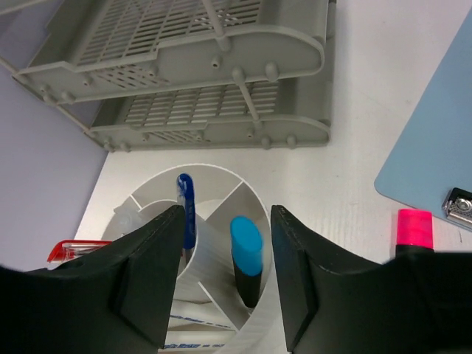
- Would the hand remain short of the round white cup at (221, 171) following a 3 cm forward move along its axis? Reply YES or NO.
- YES
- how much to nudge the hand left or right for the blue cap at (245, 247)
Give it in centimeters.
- Roughly 1.0 cm to the right for the blue cap at (245, 247).
